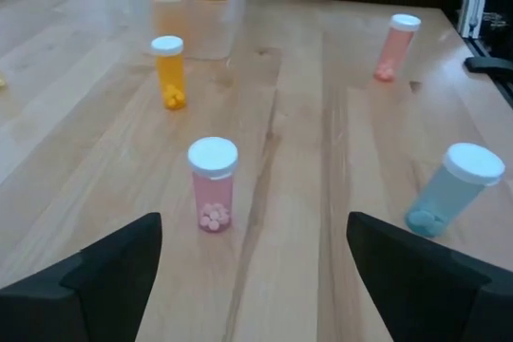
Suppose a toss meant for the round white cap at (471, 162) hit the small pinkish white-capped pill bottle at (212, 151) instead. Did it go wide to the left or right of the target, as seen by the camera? Left
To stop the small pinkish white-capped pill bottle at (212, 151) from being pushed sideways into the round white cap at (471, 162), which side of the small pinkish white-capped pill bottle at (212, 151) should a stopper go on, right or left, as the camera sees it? Right
